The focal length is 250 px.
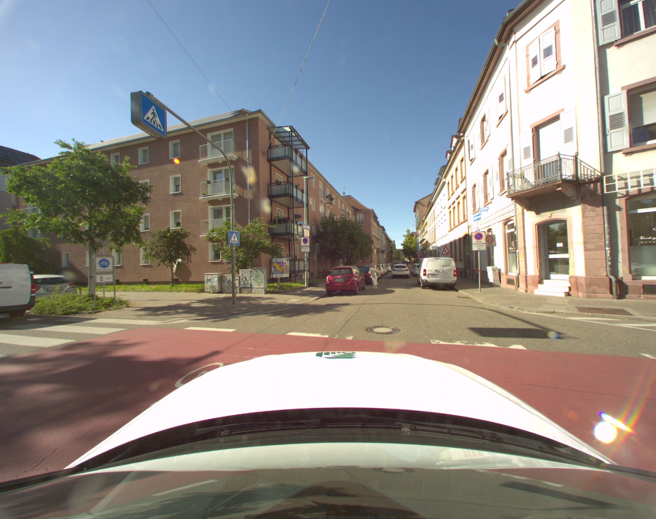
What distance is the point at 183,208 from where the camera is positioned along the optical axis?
760 inches

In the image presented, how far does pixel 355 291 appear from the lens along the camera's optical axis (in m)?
12.6

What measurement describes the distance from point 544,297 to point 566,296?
2.20 feet

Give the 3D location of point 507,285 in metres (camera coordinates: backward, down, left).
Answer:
(-13.05, 1.46, -9.31)

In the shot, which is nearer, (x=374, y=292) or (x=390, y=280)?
(x=374, y=292)

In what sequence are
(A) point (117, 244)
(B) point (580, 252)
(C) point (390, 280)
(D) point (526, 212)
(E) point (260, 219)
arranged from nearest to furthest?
(B) point (580, 252) → (D) point (526, 212) → (A) point (117, 244) → (E) point (260, 219) → (C) point (390, 280)

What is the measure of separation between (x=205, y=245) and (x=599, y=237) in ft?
71.0

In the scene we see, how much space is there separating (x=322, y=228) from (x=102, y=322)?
19.2 meters

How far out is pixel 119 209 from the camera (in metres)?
10.6

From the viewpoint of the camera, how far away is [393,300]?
1004 centimetres

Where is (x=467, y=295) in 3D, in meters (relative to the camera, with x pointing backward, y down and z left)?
(-11.62, 1.74, -6.40)

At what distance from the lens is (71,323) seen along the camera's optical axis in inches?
305

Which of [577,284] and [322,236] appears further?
[322,236]

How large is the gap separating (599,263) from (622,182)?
281 centimetres

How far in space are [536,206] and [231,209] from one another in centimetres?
1829

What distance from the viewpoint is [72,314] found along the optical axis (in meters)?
9.27

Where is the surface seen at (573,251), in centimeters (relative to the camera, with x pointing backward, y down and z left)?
(-933, -25, -916)

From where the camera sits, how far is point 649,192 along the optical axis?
8.15m

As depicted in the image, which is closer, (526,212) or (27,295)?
(27,295)

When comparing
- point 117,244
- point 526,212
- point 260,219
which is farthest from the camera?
point 260,219

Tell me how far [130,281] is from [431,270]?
77.8ft

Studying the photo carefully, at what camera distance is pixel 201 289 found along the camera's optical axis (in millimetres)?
15311

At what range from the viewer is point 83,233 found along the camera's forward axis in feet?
34.8
